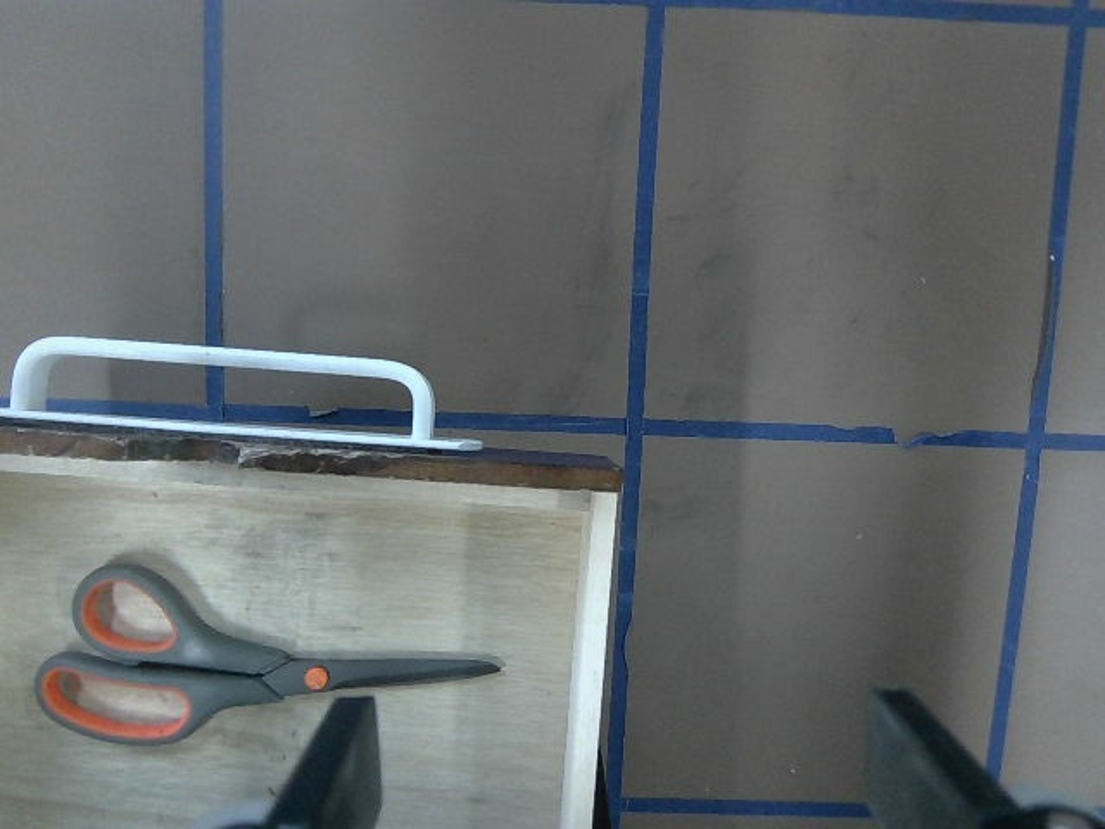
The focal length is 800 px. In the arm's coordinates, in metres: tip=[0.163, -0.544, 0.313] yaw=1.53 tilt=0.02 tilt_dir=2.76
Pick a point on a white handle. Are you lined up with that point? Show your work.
White handle: pixel (40, 354)
Spot straight below the gripper: (585, 535)
Gap right in the picture ≈ -0.214 m
Gap up in the picture ≈ 0.074 m
Picture right, in the arm's axes = (cos(yaw), sin(yaw)) = (cos(1.53), sin(1.53)) = (0.041, 0.999)
Picture up, in the arm's axes = (-sin(yaw), cos(yaw)) = (-0.999, 0.041)
Move = gap right * picture right + gap up * picture up = -0.214 * (0.041, 0.999) + 0.074 * (-0.999, 0.041) = (-0.083, -0.211) m
Target = tip + move = (0.163, -0.544) + (-0.083, -0.211) = (0.080, -0.755) m
Distance to move = sqrt((-0.083)^2 + (-0.211)^2) = 0.227 m
Lined up (within 0.02 m)? 0.227 >= 0.02, so no
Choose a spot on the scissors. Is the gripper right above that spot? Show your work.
Scissors: pixel (182, 672)
Spot straight below the gripper: (585, 535)
Gap right in the picture ≈ -0.177 m
Gap up in the picture ≈ -0.065 m
Picture right, in the arm's axes = (cos(yaw), sin(yaw)) = (cos(1.53), sin(1.53)) = (0.041, 0.999)
Picture up, in the arm's axes = (-sin(yaw), cos(yaw)) = (-0.999, 0.041)
Move = gap right * picture right + gap up * picture up = -0.177 * (0.041, 0.999) + (-0.065) * (-0.999, 0.041) = (0.058, -0.179) m
Target = tip + move = (0.163, -0.544) + (0.058, -0.179) = (0.221, -0.723) m
Distance to move = sqrt(0.058^2 + (-0.179)^2) = 0.188 m
Lined up (within 0.02 m)? 0.188 >= 0.02, so no
